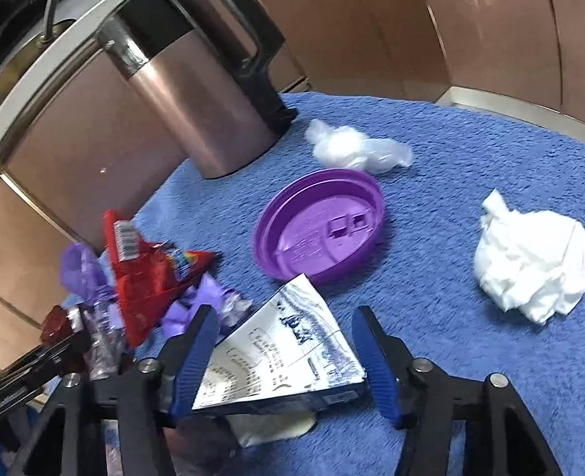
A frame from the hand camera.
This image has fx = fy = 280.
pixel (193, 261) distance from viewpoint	0.190 metres
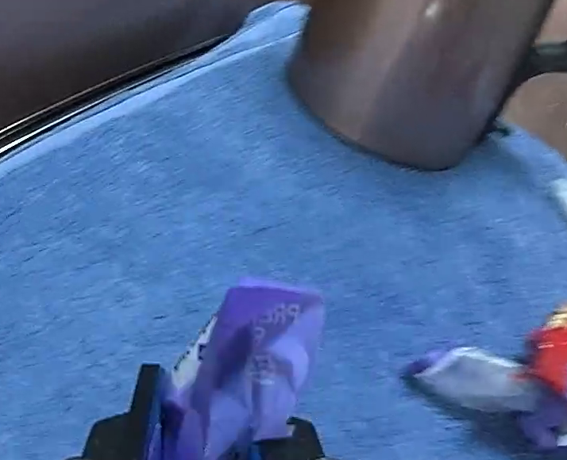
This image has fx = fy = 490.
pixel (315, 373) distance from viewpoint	0.190 metres
